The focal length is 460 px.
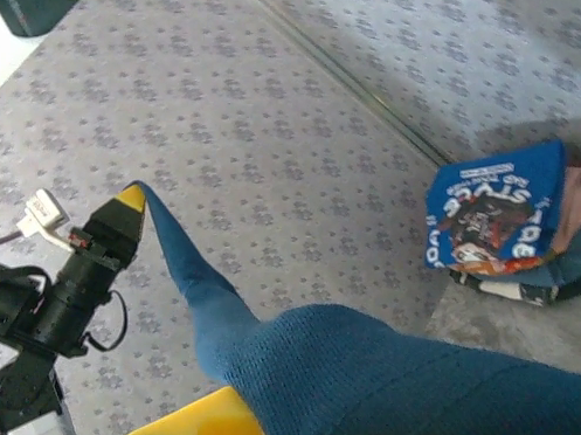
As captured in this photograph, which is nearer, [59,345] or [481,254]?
[59,345]

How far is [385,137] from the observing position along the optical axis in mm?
1027

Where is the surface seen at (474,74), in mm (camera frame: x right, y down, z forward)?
(320, -250, 788)

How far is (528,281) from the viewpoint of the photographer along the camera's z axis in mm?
725

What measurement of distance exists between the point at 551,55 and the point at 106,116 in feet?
2.44

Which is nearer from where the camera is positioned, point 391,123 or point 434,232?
point 434,232

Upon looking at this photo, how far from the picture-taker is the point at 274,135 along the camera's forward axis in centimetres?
94.0

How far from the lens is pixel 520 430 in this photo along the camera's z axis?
6.4cm

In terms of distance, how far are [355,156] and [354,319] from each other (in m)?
0.94

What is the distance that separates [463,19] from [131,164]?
617 millimetres

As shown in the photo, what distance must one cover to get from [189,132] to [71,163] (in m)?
0.22

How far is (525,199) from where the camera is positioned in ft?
2.38

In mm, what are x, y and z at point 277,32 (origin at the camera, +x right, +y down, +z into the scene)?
(-27, -389, 952)

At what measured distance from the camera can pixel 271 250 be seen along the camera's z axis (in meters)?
0.93

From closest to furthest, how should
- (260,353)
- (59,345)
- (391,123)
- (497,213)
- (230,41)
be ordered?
1. (260,353)
2. (59,345)
3. (497,213)
4. (230,41)
5. (391,123)

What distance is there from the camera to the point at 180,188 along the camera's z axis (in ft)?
2.86

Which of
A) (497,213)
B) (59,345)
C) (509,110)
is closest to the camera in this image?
(59,345)

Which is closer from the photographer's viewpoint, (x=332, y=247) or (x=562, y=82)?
(x=562, y=82)

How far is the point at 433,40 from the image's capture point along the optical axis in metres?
0.77

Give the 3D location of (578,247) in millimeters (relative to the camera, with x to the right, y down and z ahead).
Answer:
(441, 46, 692)

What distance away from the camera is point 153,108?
862 mm

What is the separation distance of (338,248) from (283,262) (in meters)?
0.13

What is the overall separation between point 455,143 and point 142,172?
660mm
